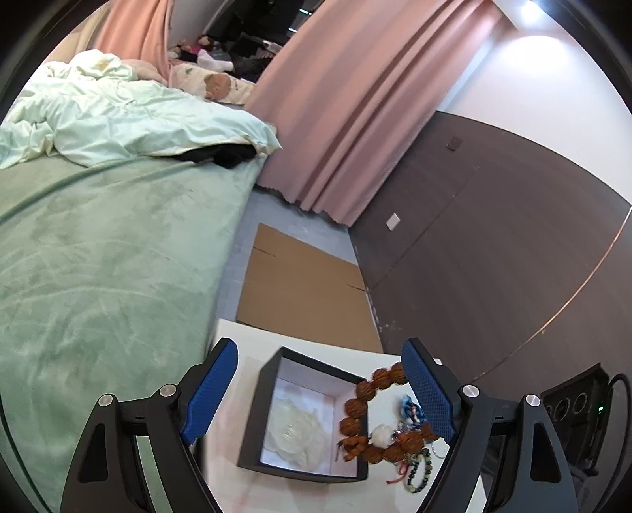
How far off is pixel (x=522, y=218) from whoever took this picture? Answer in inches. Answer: 25.2 in.
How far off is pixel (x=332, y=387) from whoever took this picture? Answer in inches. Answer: 10.0 in.
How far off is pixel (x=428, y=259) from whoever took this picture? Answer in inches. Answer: 40.8 in.
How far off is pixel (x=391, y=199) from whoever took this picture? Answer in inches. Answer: 58.1 in.
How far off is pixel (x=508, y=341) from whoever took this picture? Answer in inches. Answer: 22.8 in.
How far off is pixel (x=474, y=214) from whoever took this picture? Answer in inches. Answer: 33.9 in.
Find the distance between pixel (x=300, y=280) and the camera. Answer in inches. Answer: 45.1 in.
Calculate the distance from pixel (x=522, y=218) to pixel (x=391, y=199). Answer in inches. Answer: 36.3 in.
